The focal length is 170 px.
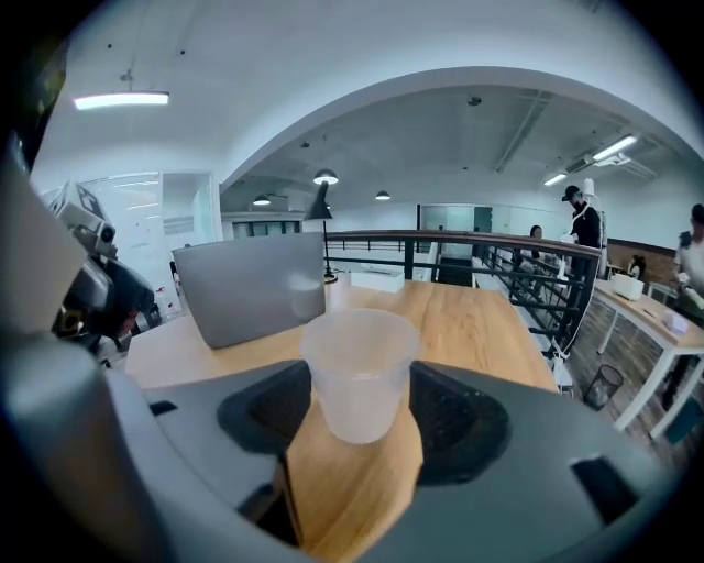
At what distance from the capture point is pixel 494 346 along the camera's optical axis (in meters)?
0.29

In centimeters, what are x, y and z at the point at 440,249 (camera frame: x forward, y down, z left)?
(571.4, -114.0, -299.4)

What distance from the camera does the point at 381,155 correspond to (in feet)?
12.77

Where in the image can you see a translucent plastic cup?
(359, 373)

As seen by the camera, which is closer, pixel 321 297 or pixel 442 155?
pixel 321 297

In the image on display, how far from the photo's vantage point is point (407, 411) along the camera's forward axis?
18.9 cm

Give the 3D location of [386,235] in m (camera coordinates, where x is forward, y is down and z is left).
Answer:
(1.122, -0.307, -0.189)

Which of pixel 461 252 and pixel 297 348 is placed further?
pixel 461 252

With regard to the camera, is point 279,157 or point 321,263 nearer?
point 321,263

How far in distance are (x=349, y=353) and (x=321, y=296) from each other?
0.34 metres

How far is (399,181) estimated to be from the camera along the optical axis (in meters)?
5.00

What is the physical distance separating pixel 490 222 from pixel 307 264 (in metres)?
6.73

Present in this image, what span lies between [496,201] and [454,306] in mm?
6187

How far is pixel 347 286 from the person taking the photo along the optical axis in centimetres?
71.8

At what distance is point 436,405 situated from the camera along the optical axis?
0.06 m

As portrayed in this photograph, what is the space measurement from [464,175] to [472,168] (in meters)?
0.33

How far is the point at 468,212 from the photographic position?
16.629 feet

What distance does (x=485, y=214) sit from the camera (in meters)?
4.78
